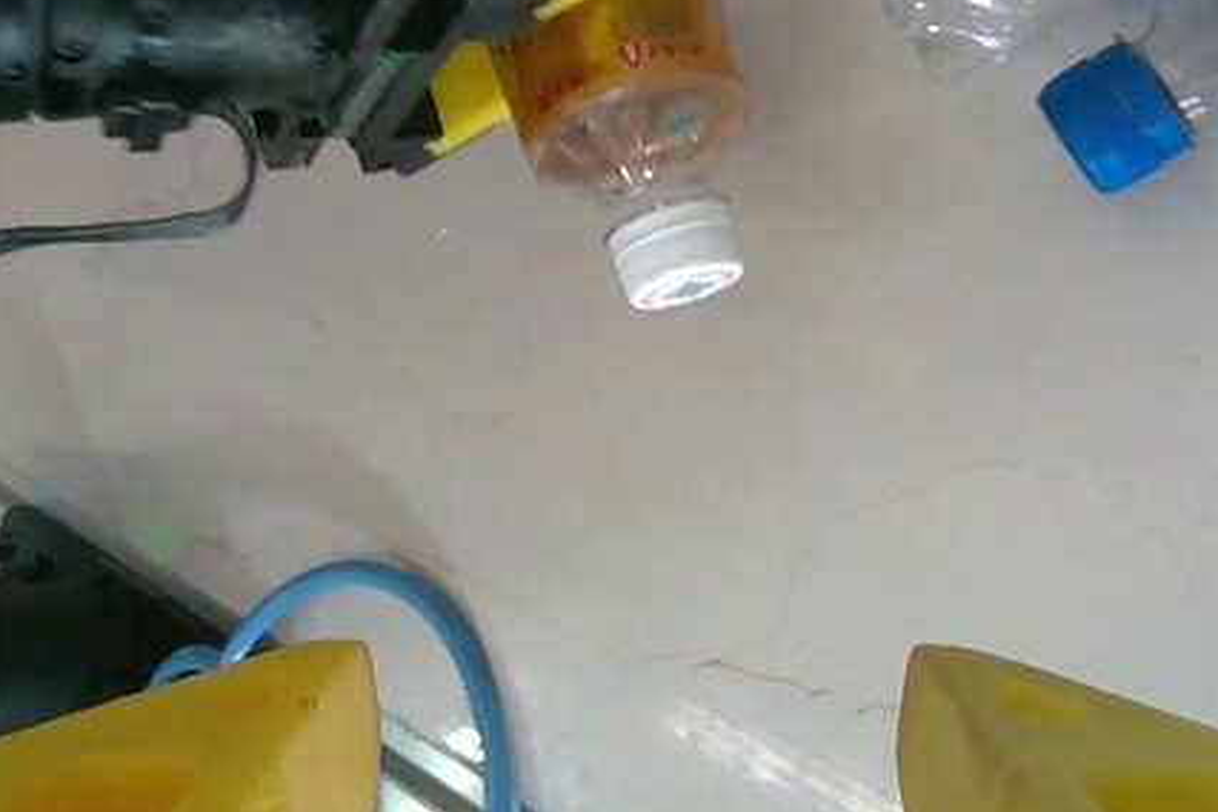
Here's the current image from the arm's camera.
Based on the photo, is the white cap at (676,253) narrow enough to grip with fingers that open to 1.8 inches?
Yes.

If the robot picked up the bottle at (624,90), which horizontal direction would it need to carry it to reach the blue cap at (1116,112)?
Right.

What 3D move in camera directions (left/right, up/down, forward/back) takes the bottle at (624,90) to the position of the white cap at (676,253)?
Right 0.5 inches / down 1.5 inches / forward 0.2 inches.

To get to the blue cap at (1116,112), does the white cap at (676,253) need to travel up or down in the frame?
Up.

